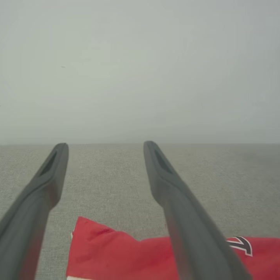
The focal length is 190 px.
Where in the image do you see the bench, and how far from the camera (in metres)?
[256,175], 0.395 metres

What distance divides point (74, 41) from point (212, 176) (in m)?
0.479

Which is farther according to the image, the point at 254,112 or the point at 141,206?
the point at 254,112

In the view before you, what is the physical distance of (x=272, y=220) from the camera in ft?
0.975

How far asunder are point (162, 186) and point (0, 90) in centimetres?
63.6

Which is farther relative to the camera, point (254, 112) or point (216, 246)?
point (254, 112)

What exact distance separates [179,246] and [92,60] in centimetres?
55.4

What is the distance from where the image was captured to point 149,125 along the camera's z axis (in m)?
0.660

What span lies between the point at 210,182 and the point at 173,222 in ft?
1.040

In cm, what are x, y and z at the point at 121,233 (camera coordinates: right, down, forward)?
(-2.2, 10.8, 22.3)

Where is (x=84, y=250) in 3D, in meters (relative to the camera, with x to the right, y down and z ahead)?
(-0.061, 0.122, 0.206)

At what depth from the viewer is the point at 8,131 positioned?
1.915ft

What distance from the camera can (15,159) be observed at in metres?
0.372

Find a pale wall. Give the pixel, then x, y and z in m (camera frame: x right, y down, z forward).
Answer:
(116,70), at (-0.069, -0.207, 0.555)

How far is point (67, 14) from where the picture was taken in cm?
46.3

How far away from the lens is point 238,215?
299 millimetres

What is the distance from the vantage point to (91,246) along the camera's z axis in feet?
0.683

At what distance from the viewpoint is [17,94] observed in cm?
53.3

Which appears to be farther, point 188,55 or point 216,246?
point 188,55
